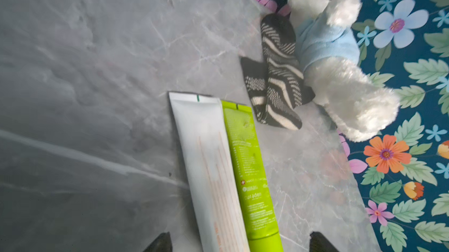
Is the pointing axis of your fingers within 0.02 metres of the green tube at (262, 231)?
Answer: No
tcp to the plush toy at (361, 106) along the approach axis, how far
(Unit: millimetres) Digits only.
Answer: 177
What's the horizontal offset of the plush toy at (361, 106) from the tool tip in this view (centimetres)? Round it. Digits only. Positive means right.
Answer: 16
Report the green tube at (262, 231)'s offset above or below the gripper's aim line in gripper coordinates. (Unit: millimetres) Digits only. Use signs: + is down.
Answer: 47
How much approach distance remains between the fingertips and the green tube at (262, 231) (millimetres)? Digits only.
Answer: 41
